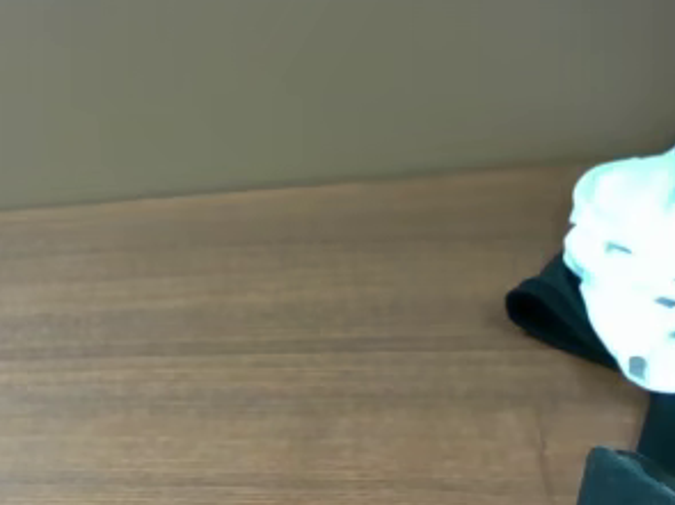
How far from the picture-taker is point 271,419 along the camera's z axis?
0.384m

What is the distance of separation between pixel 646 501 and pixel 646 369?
30.9 centimetres

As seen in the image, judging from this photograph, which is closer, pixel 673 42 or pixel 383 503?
pixel 383 503

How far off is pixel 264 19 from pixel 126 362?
284 millimetres

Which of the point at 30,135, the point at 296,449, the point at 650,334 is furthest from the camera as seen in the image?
the point at 30,135

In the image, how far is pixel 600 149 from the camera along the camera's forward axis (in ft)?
2.039

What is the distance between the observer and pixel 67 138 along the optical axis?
0.613 meters

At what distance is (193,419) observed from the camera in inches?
15.27

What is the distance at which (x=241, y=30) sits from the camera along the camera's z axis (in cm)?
56.5

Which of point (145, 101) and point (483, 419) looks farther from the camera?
point (145, 101)

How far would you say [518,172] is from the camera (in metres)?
0.613

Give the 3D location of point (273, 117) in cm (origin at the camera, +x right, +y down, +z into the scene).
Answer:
(-5.4, -11.1, 60.4)

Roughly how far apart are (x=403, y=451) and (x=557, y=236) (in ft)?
0.735

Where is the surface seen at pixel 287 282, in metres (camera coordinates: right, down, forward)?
(-0.035, 0.020, 0.500)

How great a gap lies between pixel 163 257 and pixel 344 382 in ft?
0.666

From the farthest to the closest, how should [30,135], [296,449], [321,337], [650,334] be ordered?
[30,135], [321,337], [650,334], [296,449]

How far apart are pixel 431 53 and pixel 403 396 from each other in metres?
0.295

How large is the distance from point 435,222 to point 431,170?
91 millimetres

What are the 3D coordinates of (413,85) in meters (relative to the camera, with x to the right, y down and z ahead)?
(0.058, -0.132, 0.590)

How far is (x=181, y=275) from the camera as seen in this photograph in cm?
51.8

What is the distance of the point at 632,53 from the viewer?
1.899 ft

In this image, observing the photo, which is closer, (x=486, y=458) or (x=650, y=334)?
(x=486, y=458)

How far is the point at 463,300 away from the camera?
464 millimetres
